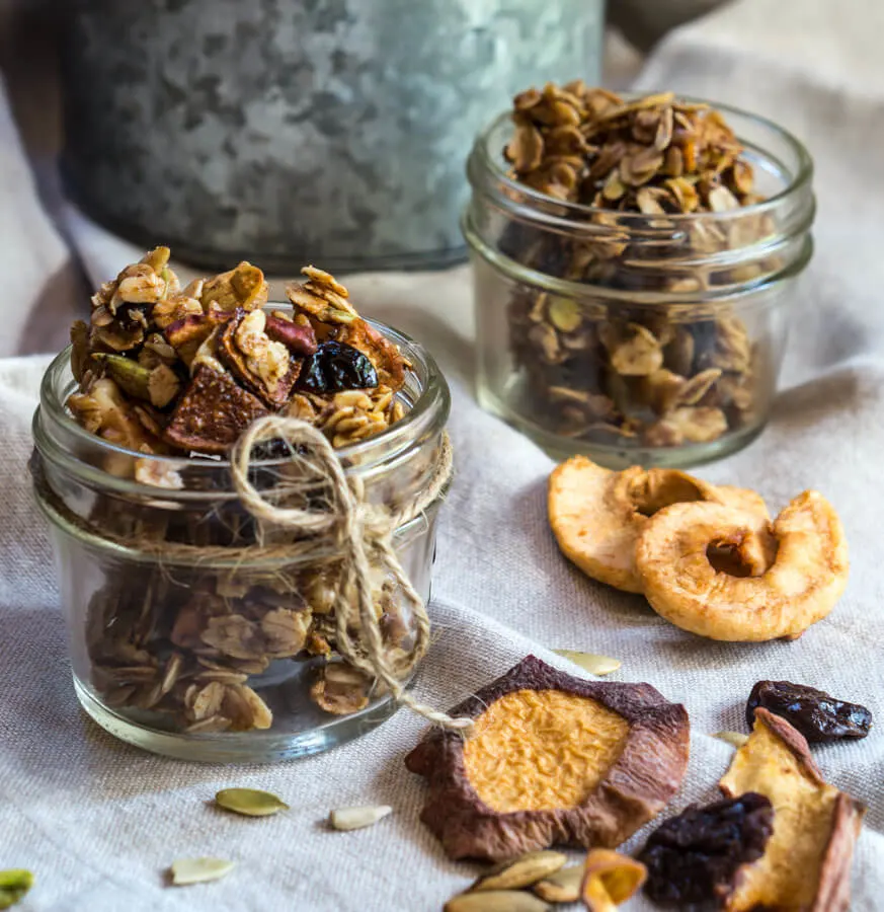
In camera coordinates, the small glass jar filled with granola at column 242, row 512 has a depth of thirty-two centimetres.
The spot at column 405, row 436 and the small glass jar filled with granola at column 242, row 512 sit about three centimetres from each other.
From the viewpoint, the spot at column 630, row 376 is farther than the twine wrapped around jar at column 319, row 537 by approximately twelve centimetres.
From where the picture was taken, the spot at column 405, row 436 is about thirty-three centimetres away.
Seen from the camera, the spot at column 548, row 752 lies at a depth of thirty-four centimetres.
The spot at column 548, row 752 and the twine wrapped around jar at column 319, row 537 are six centimetres apart.
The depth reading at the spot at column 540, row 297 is forty-five centimetres.
